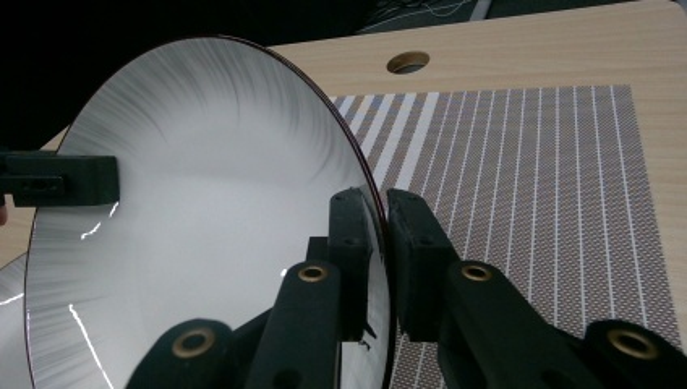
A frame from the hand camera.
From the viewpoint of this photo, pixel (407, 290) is 76 mm away.
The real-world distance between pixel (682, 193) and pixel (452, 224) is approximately 136 mm.
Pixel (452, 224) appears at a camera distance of 244 mm.
